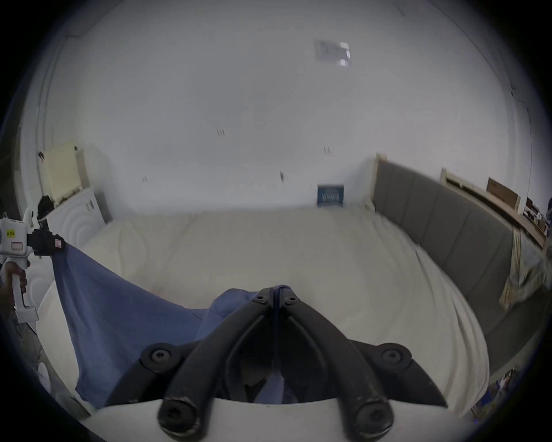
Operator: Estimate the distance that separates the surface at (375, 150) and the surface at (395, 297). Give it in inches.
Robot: Measured in 3D, the distance from the surface at (375, 150) to the surface at (395, 297) is 35.3 inches.
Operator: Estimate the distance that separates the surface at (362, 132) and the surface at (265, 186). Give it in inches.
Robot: Measured in 3D, the distance from the surface at (362, 132) to the surface at (265, 186) is 27.7 inches.
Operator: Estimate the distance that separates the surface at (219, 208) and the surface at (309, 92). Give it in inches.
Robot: Measured in 3D, the distance from the surface at (219, 208) to the surface at (309, 92) is 35.6 inches.
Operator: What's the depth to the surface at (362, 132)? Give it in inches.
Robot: Judging by eye, the surface at (362, 132) is 32.4 inches from the camera.
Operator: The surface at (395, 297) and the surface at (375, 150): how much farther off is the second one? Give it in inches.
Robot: The extra depth of the surface at (375, 150) over the surface at (395, 297) is 19.8 inches.
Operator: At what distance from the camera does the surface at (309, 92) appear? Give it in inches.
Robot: The distance from the camera to the surface at (309, 92) is 28.4 inches.
